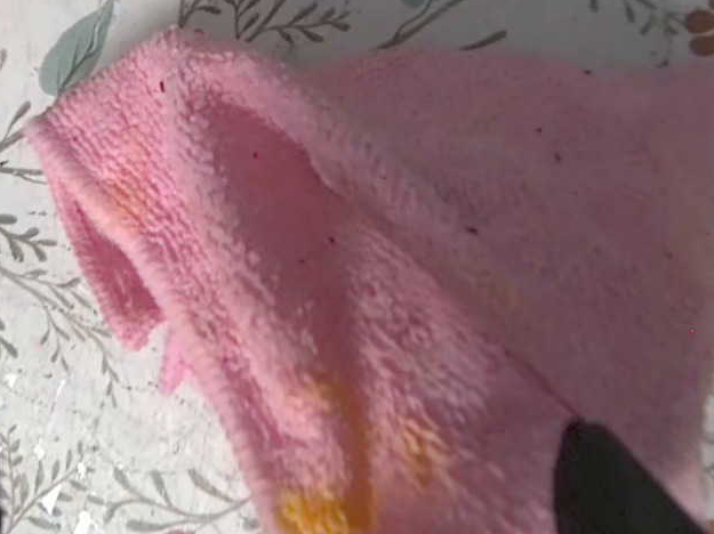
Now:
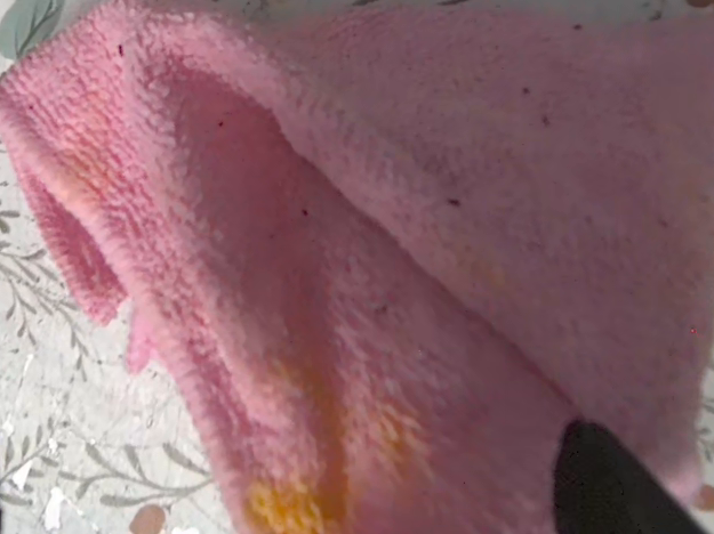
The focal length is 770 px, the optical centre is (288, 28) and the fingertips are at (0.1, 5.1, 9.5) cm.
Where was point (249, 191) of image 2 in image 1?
[281, 218]
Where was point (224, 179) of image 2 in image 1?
[259, 206]
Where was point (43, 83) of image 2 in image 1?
[88, 117]
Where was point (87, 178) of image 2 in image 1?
[127, 206]
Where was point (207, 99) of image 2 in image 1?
[243, 133]
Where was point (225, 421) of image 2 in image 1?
[256, 434]
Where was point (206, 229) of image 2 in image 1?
[242, 252]
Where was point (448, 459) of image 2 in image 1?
[467, 469]
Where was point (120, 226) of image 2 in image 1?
[157, 251]
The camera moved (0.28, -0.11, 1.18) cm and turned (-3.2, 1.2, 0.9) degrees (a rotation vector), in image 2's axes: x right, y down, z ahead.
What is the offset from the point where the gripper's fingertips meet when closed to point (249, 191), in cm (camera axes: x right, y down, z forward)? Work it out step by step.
Match in image 1: (281, 218)
Lens distortion: small
Corrected for the turn = (281, 218) rotated by (3.2, -1.2, -0.9) degrees = (268, 173)
Parallax in x = 268 - 249 = 19 px
Pixels from centre = 268 - 288 = -20 px
Depth = (focal length × move right - pixels from centre × move ahead) / parallax = (770 × 0.28 - (-20) × 1.18) / 19 = (215.6 - (-23.6)) / 19 = 239.2 / 19 = 12.6 cm
Right of the camera ≈ -0.6 cm
Down from the camera ≈ 2.5 cm
Offset = (right, down, depth) - fingertips = (-0.6, 2.5, 12.6) - (0.1, 5.1, 9.5) = (-0.7, -2.6, 3.1) cm
Is that point where the fingertips would close? no
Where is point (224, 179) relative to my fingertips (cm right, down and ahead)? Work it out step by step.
Match in image 1: (259, 206)
Lens distortion: small
Corrected for the turn = (259, 206) rotated by (3.2, -1.2, -0.9) degrees = (246, 162)
Parallax in x = 246 - 224 = 22 px
Pixels from centre = 246 - 288 = -42 px
Depth = (focal length × move right - pixels from centre × move ahead) / parallax = (770 × 0.28 - (-42) × 1.18) / 22 = (215.6 - (-49.56)) / 22 = 265.16 / 22 = 12.1 cm
Right of the camera ≈ -1.0 cm
Down from the camera ≈ 2.2 cm
Offset = (right, down, depth) - fingertips = (-1.0, 2.2, 12.1) - (0.1, 5.1, 9.5) = (-1.1, -2.9, 2.6) cm
Is that point where the fingertips would close? no
